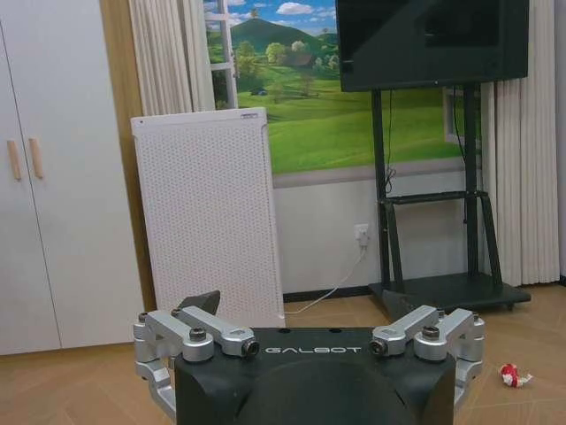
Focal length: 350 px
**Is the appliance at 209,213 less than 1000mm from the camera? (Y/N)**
N

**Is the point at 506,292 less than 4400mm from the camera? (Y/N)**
Y

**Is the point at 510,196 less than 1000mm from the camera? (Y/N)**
N

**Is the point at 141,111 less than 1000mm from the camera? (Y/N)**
N

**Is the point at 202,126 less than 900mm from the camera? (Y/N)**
N

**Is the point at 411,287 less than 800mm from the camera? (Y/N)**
N

